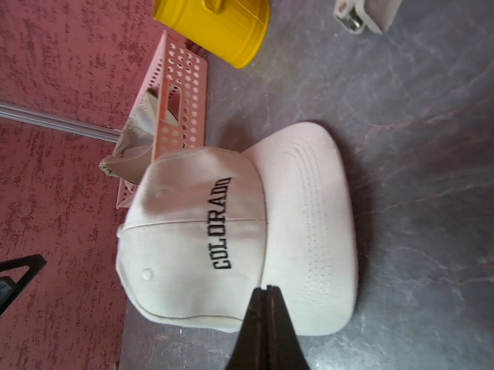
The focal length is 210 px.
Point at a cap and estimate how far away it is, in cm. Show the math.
Position in the image: (236, 222)
Opposite edges: (119, 228), (353, 228)
Size in pixels = 353 - 119 = 234 px
Actual size ≈ 19.0 cm
Distance = focal length * actual size / size in pixels = 210 * 19.0 / 234 = 17.1 cm
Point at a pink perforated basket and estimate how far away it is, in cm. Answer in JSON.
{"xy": [176, 73], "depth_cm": 35.0}
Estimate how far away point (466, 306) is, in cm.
10.2
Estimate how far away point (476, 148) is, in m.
0.11
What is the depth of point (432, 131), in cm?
12.2
